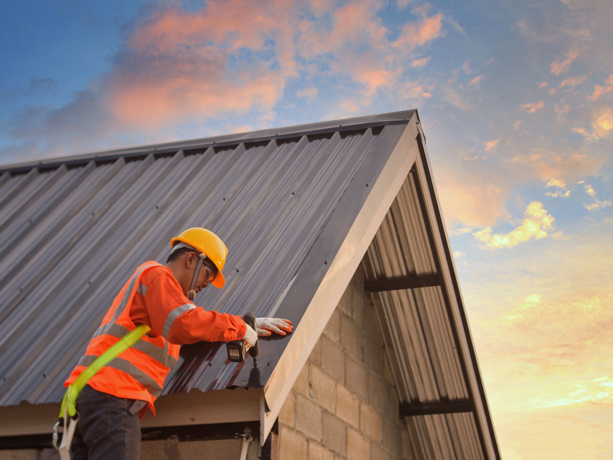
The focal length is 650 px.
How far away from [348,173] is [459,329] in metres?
2.70

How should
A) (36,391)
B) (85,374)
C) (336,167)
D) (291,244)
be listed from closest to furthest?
(85,374) < (36,391) < (291,244) < (336,167)

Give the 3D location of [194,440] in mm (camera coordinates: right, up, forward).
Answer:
(-707, -1329, 4074)

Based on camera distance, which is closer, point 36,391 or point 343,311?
point 36,391

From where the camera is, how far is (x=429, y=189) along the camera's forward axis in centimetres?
640

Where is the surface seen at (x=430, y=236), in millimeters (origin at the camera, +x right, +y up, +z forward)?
(1272, -63, 6645)

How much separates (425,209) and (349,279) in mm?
1994

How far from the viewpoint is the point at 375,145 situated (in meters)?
5.91

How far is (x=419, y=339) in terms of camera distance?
772cm

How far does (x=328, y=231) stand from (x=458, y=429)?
5.09m

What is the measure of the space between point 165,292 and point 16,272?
9.97 feet

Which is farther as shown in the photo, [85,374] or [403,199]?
[403,199]

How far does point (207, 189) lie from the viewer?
6.34 meters

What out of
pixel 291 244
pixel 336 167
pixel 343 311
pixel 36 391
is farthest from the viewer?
pixel 343 311

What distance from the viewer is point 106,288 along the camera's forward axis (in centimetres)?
515

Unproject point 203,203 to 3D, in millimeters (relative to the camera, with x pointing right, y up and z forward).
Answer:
(-966, 245, 6046)

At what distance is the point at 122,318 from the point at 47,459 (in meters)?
1.35

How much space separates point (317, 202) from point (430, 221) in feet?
5.44

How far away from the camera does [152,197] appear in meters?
6.56

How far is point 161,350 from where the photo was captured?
12.0 ft

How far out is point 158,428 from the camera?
165 inches

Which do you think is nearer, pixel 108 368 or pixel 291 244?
pixel 108 368

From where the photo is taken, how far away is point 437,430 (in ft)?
28.5
